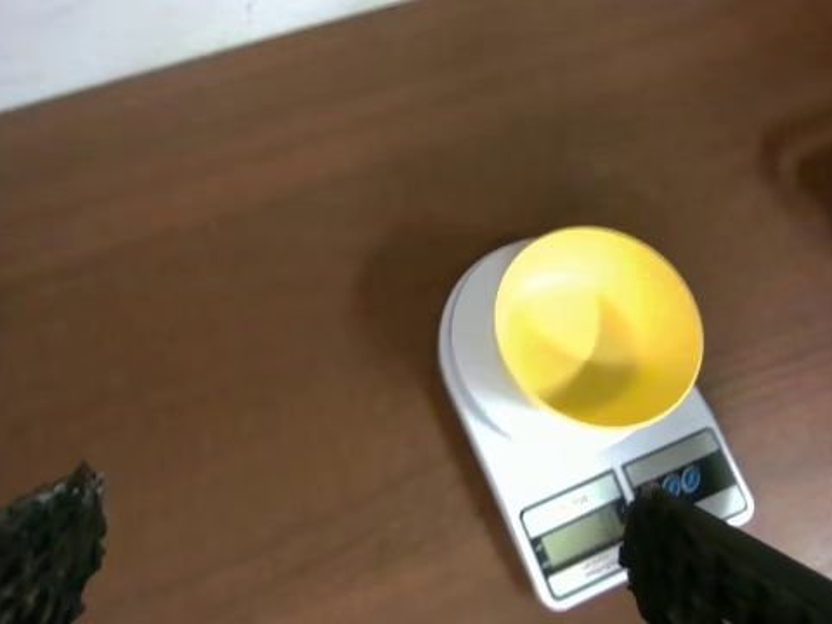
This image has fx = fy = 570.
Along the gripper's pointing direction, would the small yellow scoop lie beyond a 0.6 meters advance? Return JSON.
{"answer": false}

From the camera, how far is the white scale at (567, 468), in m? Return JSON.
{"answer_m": 0.350}

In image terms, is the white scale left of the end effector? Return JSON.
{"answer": false}

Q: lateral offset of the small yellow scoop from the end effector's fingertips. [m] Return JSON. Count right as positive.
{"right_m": 0.146}

